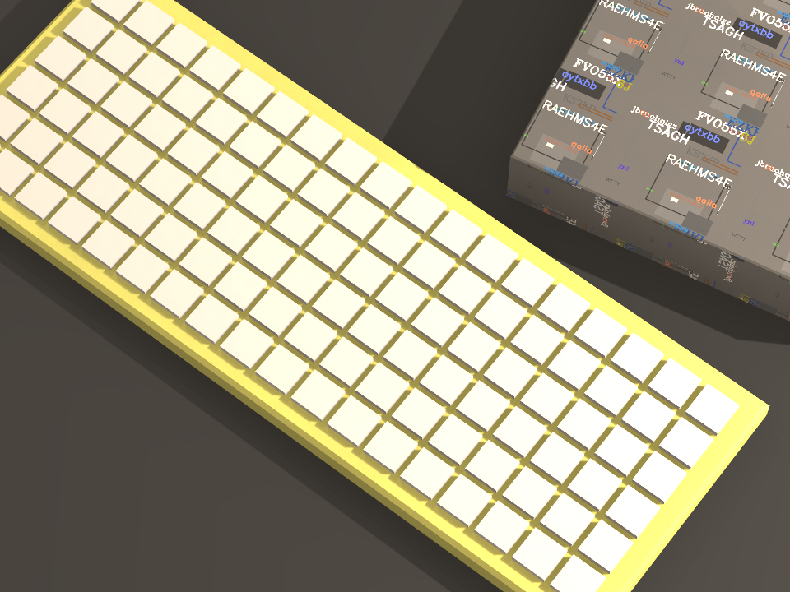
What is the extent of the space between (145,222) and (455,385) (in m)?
0.152

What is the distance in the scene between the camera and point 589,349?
42.65 inches

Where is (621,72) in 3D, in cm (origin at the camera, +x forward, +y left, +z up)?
(111.4, -9.8, 9.6)

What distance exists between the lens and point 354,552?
105.9 centimetres

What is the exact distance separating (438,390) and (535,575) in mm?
89

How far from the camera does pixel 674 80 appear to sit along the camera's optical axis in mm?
1112

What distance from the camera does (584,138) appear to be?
110.0 centimetres

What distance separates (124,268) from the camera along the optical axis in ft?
3.592

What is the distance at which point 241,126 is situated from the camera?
1.128 metres

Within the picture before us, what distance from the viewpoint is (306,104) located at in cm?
113.3

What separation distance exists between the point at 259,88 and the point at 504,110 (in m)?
0.110

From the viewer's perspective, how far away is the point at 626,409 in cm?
107.2

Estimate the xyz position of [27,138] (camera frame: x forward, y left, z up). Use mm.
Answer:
(1121, 160, 68)

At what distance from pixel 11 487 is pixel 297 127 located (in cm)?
20.1

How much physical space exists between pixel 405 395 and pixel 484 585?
0.085m

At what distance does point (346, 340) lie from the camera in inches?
42.56

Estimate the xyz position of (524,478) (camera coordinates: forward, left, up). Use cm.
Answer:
(105.5, -5.3, -7.4)

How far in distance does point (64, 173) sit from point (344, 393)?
15.9 centimetres
